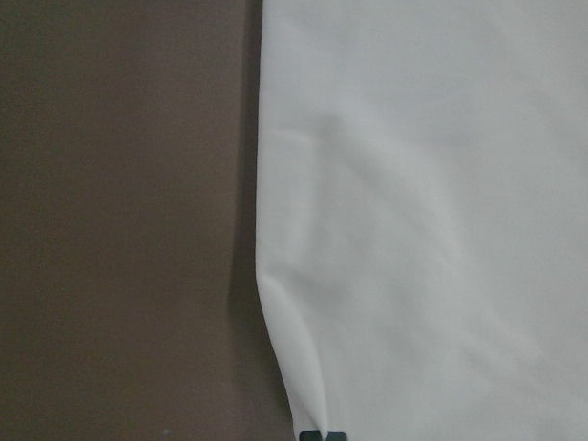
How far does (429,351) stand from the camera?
0.615ft

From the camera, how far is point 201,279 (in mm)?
183

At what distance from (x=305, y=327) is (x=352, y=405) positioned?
37 mm

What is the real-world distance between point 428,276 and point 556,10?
0.130 meters

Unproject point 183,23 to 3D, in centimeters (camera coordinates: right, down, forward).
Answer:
(-4.5, -8.1, 18.2)

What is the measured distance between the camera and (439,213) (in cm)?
19.0

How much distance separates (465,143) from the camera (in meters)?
0.191

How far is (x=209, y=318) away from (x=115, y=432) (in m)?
0.059

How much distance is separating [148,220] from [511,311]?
0.159 m

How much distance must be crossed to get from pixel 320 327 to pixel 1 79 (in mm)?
162

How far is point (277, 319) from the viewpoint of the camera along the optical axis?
0.179m

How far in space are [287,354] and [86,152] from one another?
0.115m

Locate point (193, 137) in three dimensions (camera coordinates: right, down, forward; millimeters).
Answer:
(-41, -34, 182)

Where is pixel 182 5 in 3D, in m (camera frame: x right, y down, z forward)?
(-0.046, -0.088, 0.182)

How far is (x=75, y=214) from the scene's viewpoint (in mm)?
178

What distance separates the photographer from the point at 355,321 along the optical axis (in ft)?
0.605

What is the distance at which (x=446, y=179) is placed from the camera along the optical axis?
0.191 metres

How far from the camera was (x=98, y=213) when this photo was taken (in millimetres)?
179
